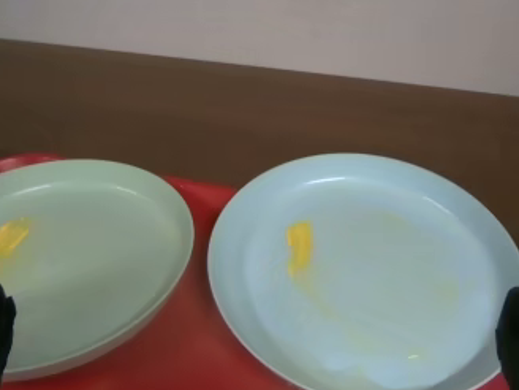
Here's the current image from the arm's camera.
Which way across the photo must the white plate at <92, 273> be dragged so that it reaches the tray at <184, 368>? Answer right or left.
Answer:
right
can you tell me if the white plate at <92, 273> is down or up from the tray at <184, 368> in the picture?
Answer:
up
